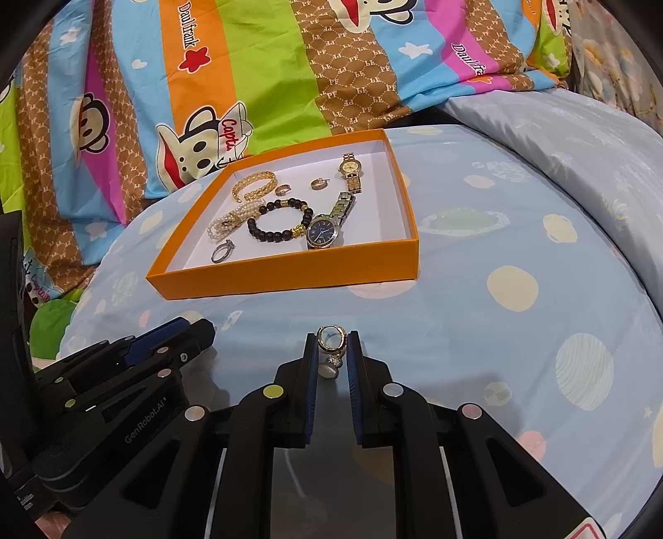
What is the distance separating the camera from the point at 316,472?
91mm

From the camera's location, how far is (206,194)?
258 millimetres

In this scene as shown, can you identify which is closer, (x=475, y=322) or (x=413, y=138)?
(x=475, y=322)

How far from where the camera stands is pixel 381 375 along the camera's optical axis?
8.8 centimetres

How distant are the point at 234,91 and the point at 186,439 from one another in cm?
51.0

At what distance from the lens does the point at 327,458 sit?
0.313 ft

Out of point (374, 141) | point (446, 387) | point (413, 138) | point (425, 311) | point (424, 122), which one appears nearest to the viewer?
point (446, 387)

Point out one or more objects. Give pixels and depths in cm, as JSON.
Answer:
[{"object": "matching earring", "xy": [331, 337], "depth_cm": 12.6}, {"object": "orange box", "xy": [289, 277], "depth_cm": 15.6}]

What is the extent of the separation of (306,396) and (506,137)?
339 millimetres

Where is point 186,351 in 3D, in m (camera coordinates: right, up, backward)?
(-0.082, -0.040, -0.122)

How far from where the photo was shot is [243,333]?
0.153m

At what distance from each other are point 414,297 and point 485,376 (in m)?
0.060

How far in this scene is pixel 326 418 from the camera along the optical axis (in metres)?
0.109

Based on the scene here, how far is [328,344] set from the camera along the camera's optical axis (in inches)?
4.83

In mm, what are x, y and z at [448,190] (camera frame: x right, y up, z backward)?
(101, 78, -201)

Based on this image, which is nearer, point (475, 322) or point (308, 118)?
point (475, 322)

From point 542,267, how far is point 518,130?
202 mm

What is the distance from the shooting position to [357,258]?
13.9 cm
